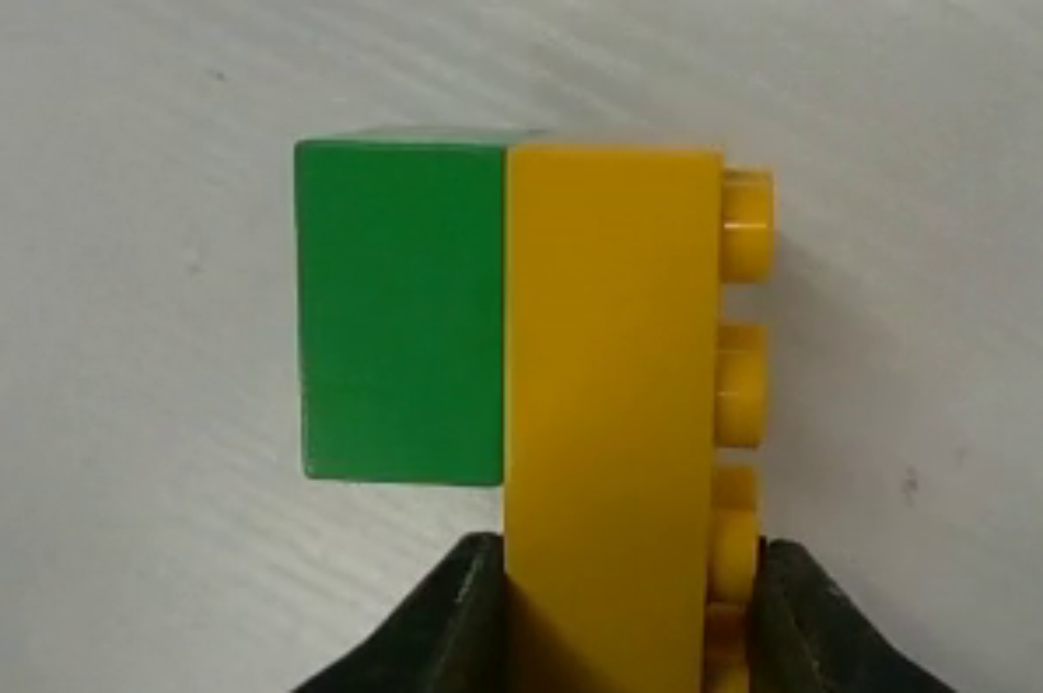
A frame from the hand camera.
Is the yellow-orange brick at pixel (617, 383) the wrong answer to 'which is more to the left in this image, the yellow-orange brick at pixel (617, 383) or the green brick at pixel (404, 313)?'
yes
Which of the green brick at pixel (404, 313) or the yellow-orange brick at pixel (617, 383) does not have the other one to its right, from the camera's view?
the yellow-orange brick
